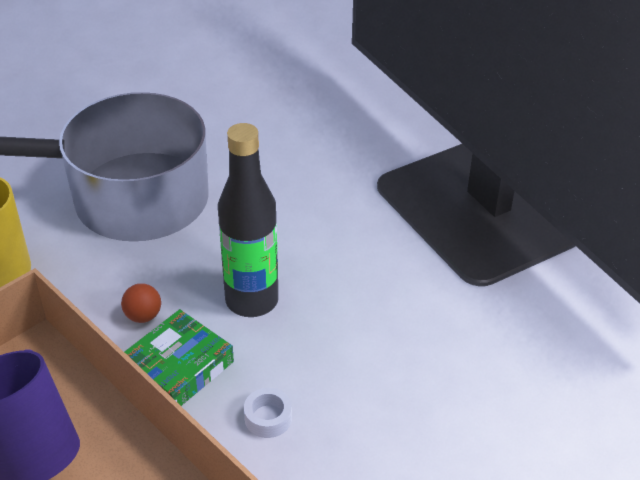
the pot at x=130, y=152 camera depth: 1318mm
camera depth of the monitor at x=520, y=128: 1102mm
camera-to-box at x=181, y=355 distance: 1046mm
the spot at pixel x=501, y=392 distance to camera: 1050mm
